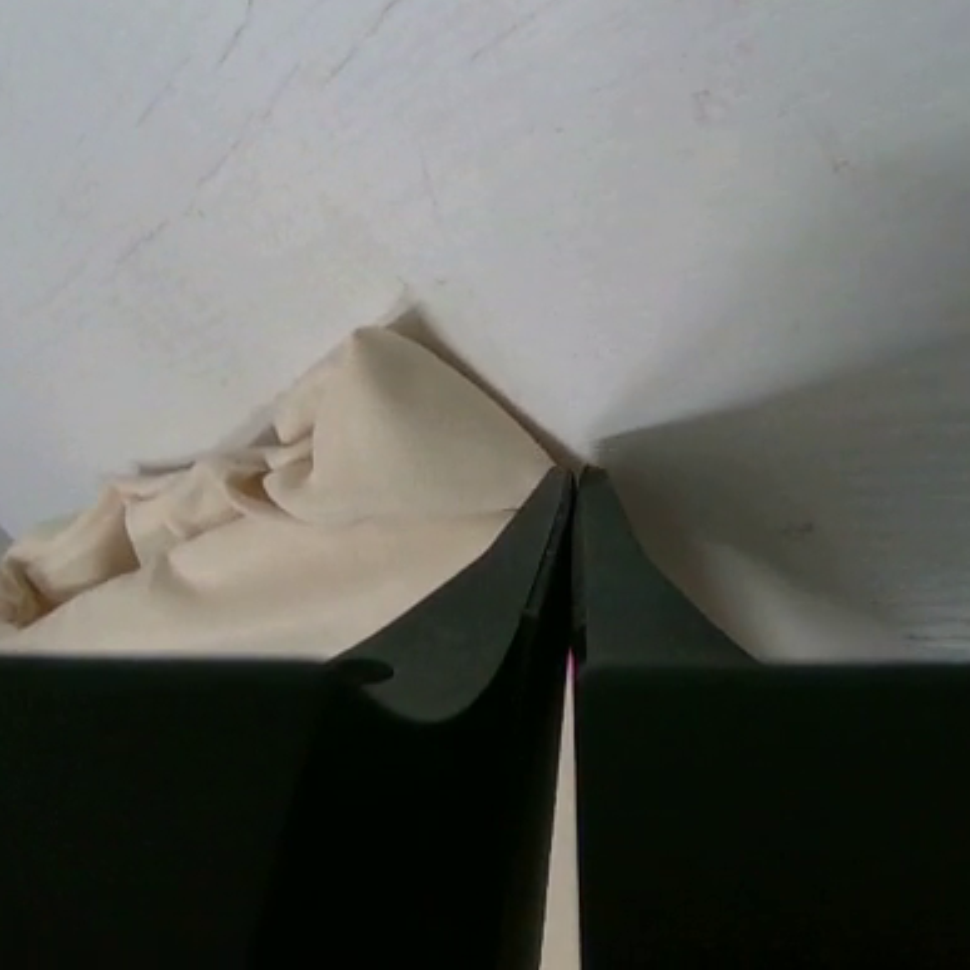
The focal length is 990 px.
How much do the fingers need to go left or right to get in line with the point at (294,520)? 61 mm left
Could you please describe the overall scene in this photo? A dark two-fingered gripper reaches in from the bottom of the view, with its fingertips close together. Beside it, a crumpled piece of beige fabric lies on a pale, whitish surface with faint streaks. A shadow falls across the right side.
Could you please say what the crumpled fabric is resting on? A pale, whitish surface
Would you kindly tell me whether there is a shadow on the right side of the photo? Yes, there is a shadow on the right side.
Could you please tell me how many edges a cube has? Twelve edges
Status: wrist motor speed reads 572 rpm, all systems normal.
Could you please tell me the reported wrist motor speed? The reported wrist motor speed is 572 rpm.
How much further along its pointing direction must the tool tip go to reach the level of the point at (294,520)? ~24 mm
